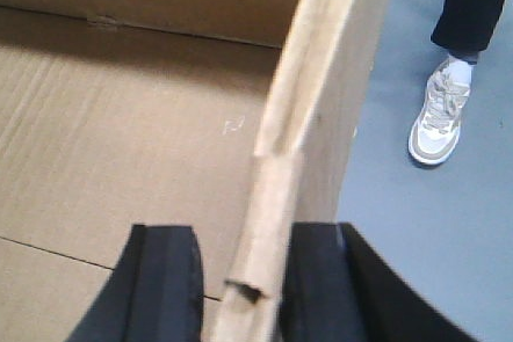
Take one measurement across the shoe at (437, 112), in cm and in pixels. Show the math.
Actual size ≈ 7.3 cm
Edges: (422, 107), (461, 120)
Size in pixels = √((461 - 422)² + (120 - 107)²) = 41 px
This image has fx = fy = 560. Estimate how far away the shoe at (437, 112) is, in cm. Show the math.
Distance from the camera = focal length · actual size / size in pixels = 560 · 7.3 / 41 = 99.7 cm
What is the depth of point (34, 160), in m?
0.332
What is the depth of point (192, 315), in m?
0.086
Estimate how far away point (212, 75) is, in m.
0.336
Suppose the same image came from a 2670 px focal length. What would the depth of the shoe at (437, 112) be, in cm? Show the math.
Distance from the camera = focal length · actual size / size in pixels = 2670 · 7.3 / 41 = 475.4 cm
